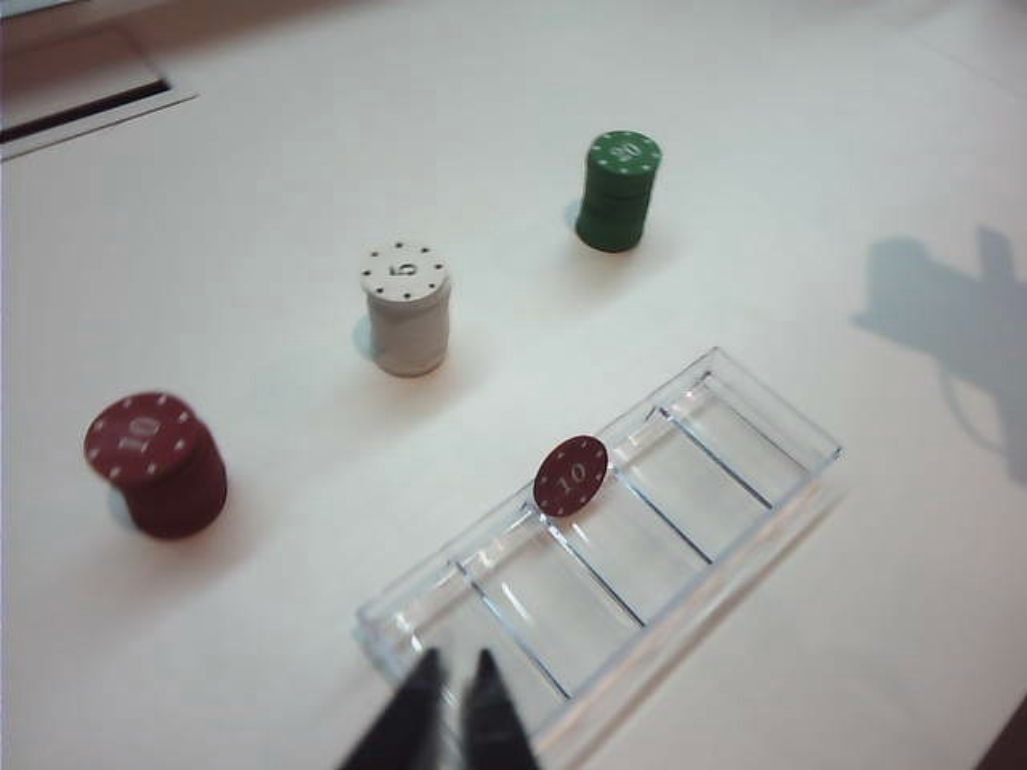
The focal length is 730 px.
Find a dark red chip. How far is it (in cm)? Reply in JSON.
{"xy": [573, 475], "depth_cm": 30.8}
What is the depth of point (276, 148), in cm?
45.6
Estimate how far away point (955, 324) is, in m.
0.406
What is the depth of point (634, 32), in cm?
57.0
